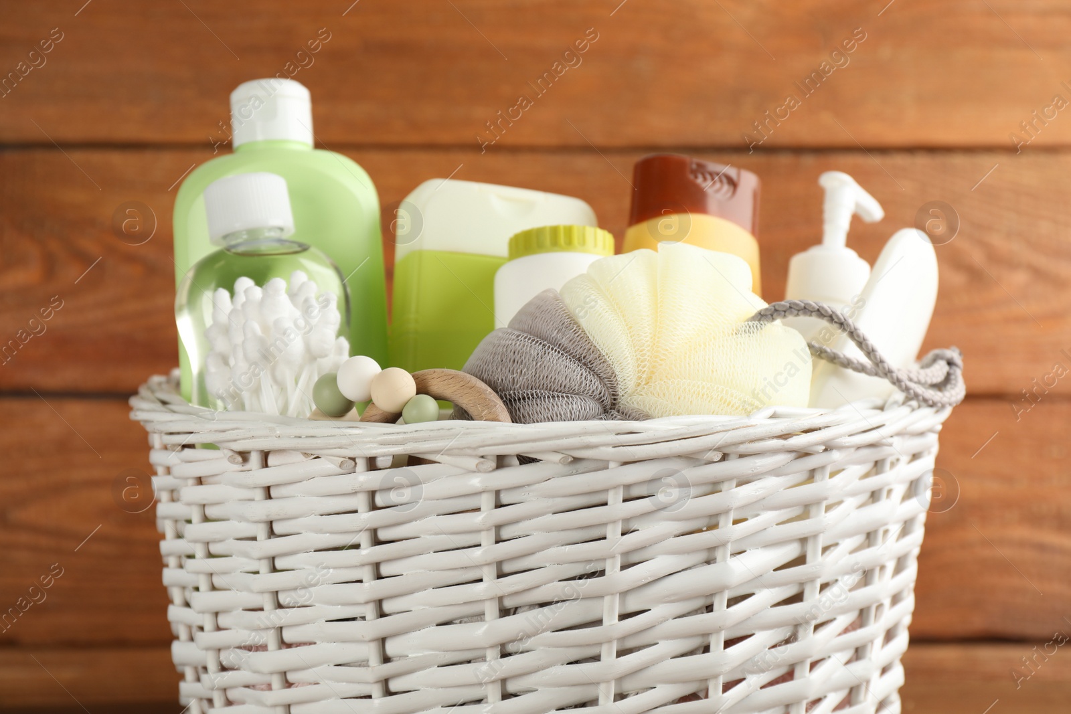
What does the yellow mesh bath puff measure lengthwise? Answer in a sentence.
The overall length of the yellow mesh bath puff works out to 4.0 in.
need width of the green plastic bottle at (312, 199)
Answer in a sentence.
For the green plastic bottle at (312, 199), the width is 3.3 in.
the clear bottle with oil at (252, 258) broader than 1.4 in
yes
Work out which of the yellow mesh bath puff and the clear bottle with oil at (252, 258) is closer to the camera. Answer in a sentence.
Measured from the camera, the closer of the yellow mesh bath puff and the clear bottle with oil at (252, 258) is the yellow mesh bath puff.
